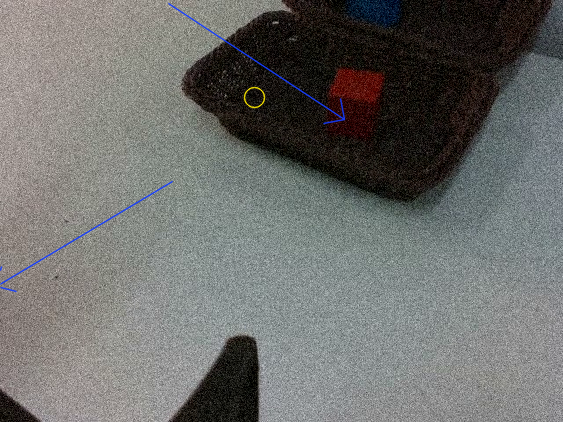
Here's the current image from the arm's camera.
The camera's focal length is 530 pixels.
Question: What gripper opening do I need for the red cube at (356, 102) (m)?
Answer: 0.052 meters

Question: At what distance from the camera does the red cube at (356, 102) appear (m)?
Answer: 0.533 meters

